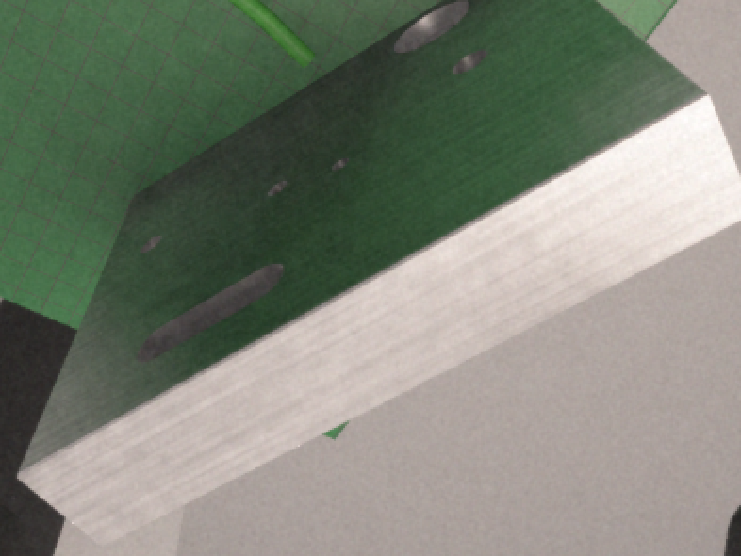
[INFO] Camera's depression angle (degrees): 59°
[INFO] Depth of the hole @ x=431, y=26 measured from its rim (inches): 0.2 in
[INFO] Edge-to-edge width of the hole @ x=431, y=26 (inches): 0.9 in
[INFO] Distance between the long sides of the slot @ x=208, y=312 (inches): 0.5 in
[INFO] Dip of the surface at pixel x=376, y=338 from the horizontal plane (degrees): 0°
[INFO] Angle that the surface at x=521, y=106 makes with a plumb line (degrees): 0°
